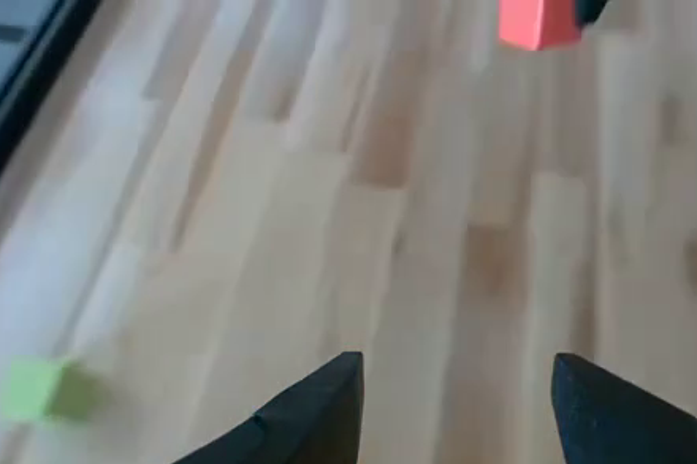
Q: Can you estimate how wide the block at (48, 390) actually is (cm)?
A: 3.1 cm
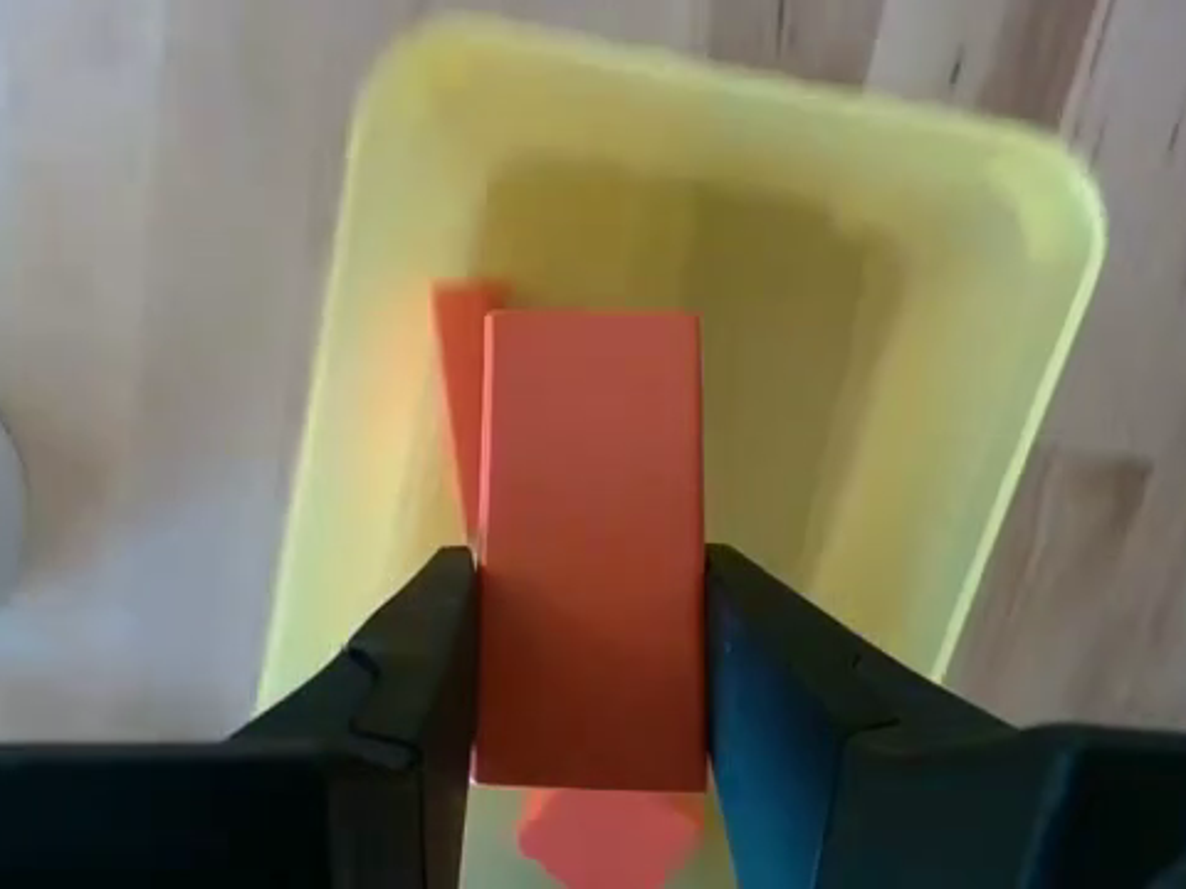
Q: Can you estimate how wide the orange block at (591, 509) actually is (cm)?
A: 2.6 cm
